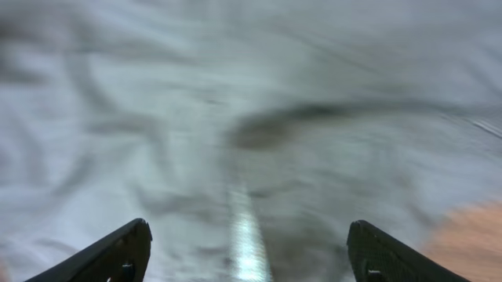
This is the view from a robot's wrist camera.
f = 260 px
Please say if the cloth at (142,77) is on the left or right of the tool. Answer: Left.
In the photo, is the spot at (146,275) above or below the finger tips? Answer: Below.
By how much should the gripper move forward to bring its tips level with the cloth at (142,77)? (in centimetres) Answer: 15.7 cm.
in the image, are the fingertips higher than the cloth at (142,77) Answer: No.
